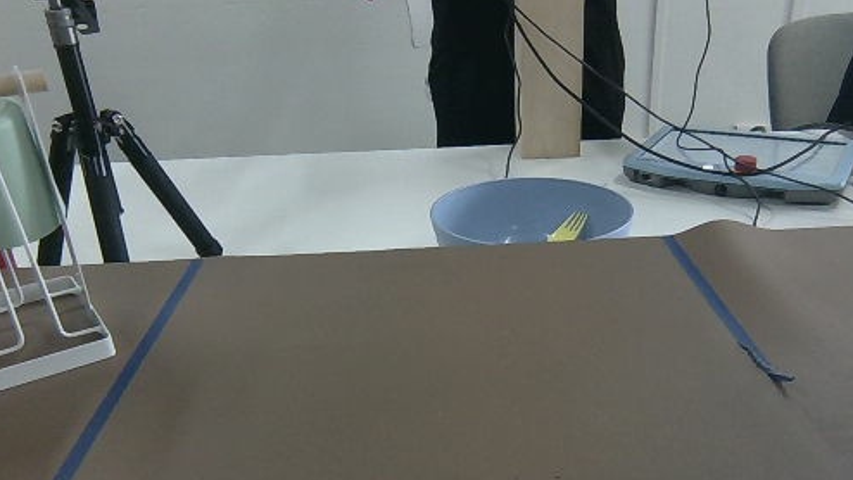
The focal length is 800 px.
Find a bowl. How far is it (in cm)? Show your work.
Location: (511, 211)
Opposite edges: (430, 214), (630, 206)
Size in the image = √((630 - 430)² + (214 - 206)²) = 200 px
Actual size ≈ 19.6 cm
Depth = focal length · actual size / size in the image = 800 · 19.6 / 200 = 78.4 cm
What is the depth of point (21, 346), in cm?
52.2
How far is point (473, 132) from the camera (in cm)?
159.9
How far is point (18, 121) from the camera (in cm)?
49.6
